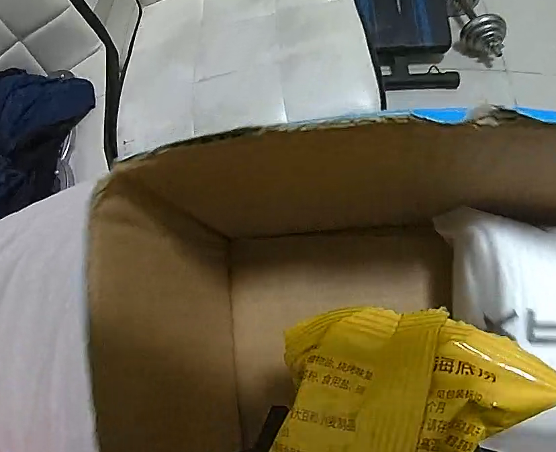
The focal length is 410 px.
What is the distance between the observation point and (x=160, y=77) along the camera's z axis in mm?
639

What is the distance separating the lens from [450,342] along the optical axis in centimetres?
8.1

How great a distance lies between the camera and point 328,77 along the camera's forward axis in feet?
1.90

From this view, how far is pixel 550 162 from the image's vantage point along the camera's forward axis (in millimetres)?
104

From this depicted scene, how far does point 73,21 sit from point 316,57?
446 millimetres

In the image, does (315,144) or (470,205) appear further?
(470,205)

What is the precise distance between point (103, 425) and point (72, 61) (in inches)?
31.12

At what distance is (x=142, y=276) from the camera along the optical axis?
0.12 meters

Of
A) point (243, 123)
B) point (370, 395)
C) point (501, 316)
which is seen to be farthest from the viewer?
point (243, 123)

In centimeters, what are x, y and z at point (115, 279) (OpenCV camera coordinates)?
(-4.7, 1.3, 11.0)

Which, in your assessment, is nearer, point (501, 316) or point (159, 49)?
point (501, 316)

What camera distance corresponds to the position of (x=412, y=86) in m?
0.97

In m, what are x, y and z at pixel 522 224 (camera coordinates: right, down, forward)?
(0.095, -0.004, 0.142)

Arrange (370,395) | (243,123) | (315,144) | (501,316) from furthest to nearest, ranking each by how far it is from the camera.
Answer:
(243,123), (501,316), (315,144), (370,395)

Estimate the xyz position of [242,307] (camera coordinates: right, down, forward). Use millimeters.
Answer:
(-18, 38, 194)

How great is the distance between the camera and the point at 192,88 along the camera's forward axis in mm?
618

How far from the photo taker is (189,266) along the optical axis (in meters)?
0.16

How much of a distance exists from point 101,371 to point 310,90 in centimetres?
54.0

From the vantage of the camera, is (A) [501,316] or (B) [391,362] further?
(A) [501,316]

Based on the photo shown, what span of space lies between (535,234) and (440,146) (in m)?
0.07

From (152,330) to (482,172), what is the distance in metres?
0.12

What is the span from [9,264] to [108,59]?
581 mm

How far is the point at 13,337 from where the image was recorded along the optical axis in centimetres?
22.7
